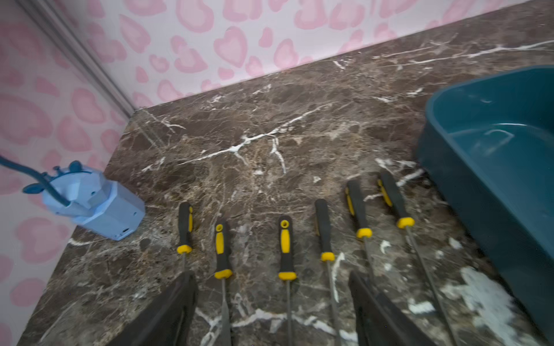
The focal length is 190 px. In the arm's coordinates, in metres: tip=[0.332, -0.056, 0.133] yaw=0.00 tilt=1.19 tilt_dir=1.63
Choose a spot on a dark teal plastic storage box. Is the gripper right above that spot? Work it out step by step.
Dark teal plastic storage box: pixel (485, 154)
Spot straight below the gripper: (287, 314)
Offset right in the picture: about 0.237 m
Offset up in the picture: about 0.135 m
Picture right, in the arm's axes = (cos(yaw), sin(yaw)) = (cos(0.00), sin(0.00)) = (1.000, 0.000)
Picture up, in the arm's axes = (-sin(yaw), cos(yaw)) = (0.000, 1.000)
Move = offset right * picture right + offset up * picture up = 0.237 * (1.000, 0.000) + 0.135 * (0.000, 1.000) = (0.237, 0.135) m
New position = tip + move = (0.332, -0.056) + (0.237, 0.135) = (0.569, 0.079) m
Distance to move = sqrt(0.237^2 + 0.135^2) = 0.273 m
Lined up (within 0.02 m)? 0.273 >= 0.02, so no
